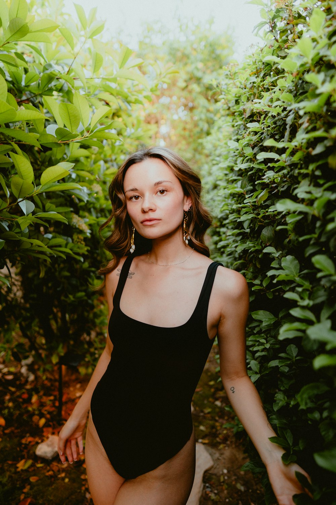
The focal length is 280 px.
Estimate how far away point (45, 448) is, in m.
2.711
